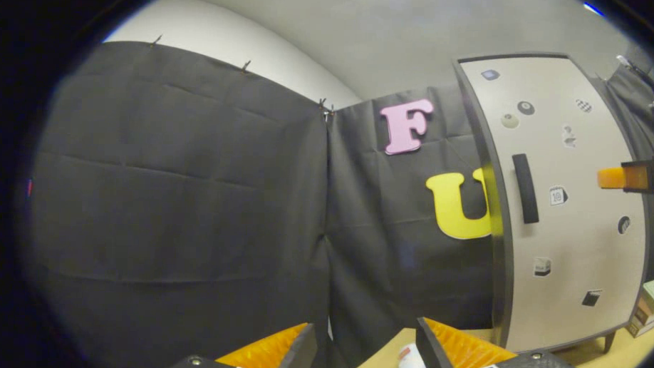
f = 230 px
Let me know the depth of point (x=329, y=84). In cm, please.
Approximately 274.0 cm.
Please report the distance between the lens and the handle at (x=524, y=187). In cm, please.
It's 31.4 cm away.
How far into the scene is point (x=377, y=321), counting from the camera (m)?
I'd estimate 0.948 m.
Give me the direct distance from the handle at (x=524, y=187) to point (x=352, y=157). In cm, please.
Somewhere around 107.8 cm.
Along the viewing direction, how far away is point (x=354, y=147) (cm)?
137.1 cm or so.
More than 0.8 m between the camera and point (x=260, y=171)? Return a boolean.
True
